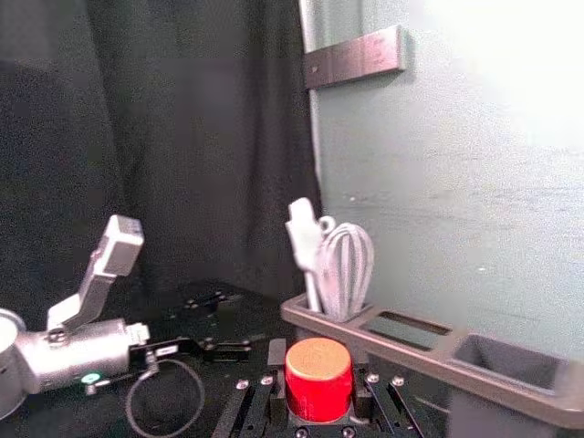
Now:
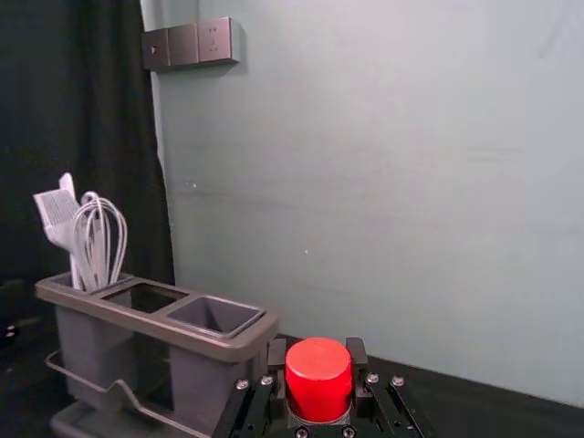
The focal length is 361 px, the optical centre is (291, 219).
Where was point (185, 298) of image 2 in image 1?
[453, 335]
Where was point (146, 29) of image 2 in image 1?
[307, 50]
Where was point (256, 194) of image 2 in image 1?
[423, 207]
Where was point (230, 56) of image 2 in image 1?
[397, 65]
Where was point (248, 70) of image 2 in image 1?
[416, 77]
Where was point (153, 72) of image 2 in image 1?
[312, 90]
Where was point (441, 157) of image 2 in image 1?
out of view
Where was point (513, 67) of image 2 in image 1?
out of view
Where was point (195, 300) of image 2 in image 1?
[468, 338]
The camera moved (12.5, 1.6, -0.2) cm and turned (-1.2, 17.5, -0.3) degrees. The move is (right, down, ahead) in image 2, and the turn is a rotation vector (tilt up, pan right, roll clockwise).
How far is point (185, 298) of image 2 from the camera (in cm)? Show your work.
In image 1: (453, 335)
Lens distortion: small
With the camera's turn undone = (453, 335) rotated by (1.2, -17.5, 0.3) degrees = (332, 318)
Parallax in x = 332 − 185 = 147 px
Pixels from centre = 332 − 291 = 41 px
Depth = (focal length × move right − pixels from centre × move ahead) ÷ parallax = (361 × 12.5 − 41 × (-0.2)) ÷ 147 = (4512.5 − (-8.2)) ÷ 147 = 4520.7 ÷ 147 = 30.8 cm
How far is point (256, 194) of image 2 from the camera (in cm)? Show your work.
In image 1: (423, 207)
Lens distortion: small
With the camera's turn undone = (423, 207) rotated by (1.2, -17.5, 0.3) degrees = (307, 201)
Parallax in x = 307 − 256 = 51 px
Pixels from centre = 307 − 291 = 16 px
Depth = (focal length × move right − pixels from centre × move ahead) ÷ parallax = (361 × 12.5 − 16 × (-0.2)) ÷ 51 = (4512.5 − (-3.2)) ÷ 51 = 4515.7 ÷ 51 = 88.5 cm
